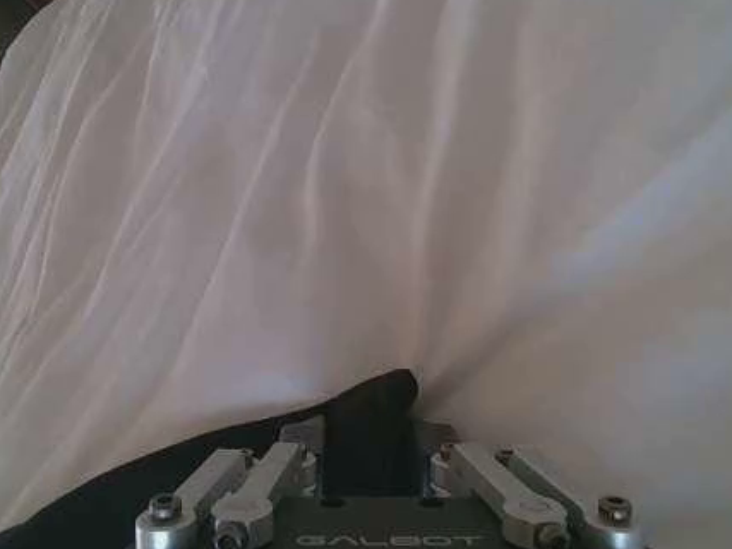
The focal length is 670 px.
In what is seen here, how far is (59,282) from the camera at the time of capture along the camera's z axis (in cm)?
43.2

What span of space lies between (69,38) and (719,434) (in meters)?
1.048

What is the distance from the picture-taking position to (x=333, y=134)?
0.306m

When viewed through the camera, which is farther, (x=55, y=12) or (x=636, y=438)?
(x=55, y=12)

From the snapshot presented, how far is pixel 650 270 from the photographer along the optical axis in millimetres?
169

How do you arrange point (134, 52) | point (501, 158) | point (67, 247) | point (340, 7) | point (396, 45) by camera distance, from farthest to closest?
point (134, 52) → point (67, 247) → point (340, 7) → point (396, 45) → point (501, 158)

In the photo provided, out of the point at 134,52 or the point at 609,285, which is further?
the point at 134,52

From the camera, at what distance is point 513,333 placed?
0.612ft

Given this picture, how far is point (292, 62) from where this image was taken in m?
0.380

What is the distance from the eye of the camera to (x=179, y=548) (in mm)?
122

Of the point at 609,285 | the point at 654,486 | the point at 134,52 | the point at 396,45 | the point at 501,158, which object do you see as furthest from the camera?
the point at 134,52

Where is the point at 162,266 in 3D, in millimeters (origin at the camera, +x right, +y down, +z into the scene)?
(-107, -4, 348)

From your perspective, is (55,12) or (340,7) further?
(55,12)

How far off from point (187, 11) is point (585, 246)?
474 mm

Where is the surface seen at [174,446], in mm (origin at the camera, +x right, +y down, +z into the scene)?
(-70, 63, 242)

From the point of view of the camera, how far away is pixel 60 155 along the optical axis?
0.600 m

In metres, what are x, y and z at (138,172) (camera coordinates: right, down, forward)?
(-0.155, -0.069, 0.451)

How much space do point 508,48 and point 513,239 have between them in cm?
8.6

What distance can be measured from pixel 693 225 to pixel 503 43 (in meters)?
0.116

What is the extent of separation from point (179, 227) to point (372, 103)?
13.0 centimetres

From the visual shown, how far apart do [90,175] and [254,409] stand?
34.3 cm

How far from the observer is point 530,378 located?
177 mm

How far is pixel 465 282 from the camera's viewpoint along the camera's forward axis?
207 mm
